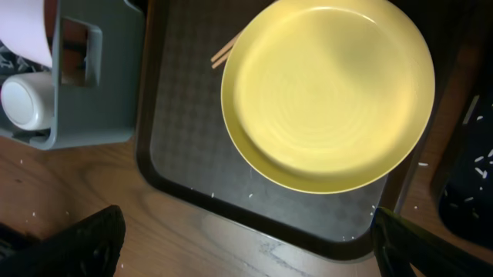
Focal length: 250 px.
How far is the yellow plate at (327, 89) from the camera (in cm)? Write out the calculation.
Real size ≈ 18.5 cm
Edge pixels: (221, 96), (433, 96)
Size in pixels = 433 − 221 = 212 px
Distance = focal length × real size ÷ size in pixels = 250 × 18.5 ÷ 212 = 21.8 cm
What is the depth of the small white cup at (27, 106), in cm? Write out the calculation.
Real size ≈ 5.6 cm
Edge pixels: (27, 74), (27, 129)
Size in pixels = 129 − 74 = 55 px
Distance = focal length × real size ÷ size in pixels = 250 × 5.6 ÷ 55 = 25.5 cm
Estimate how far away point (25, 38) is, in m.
0.218
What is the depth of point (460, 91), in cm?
20.7
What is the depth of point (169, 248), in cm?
33.7
